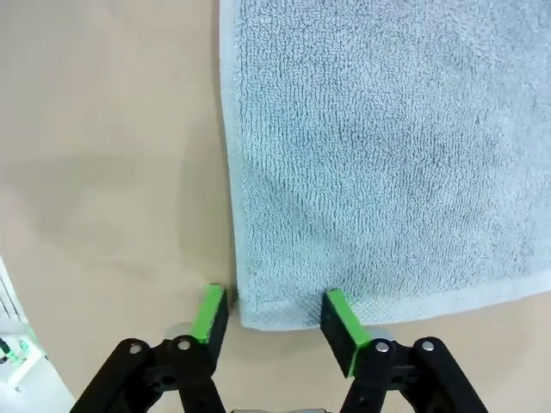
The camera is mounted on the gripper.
lens-to-point <381, 202> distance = 13.0 cm
estimated depth of point <337, 258> = 14.0 cm
range offset point <162, 335> behind point <62, 39> = 5.4 cm
point <383, 95> camera range = 11.5 cm
